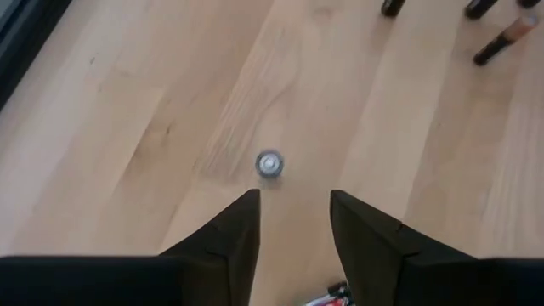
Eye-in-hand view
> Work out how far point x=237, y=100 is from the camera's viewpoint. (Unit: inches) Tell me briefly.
Around 8.0 inches.
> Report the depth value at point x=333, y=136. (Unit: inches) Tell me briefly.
Estimated at 7.6 inches.
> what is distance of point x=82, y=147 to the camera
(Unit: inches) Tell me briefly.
Somewhere near 7.9 inches.
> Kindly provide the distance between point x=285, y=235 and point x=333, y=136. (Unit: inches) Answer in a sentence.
My estimate is 3.0 inches.
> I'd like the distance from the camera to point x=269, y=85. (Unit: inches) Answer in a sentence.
I'd say 8.1 inches.
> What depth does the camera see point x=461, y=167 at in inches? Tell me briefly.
7.3 inches or so.
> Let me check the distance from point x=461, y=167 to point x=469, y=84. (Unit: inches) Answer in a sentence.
I'd say 2.5 inches.
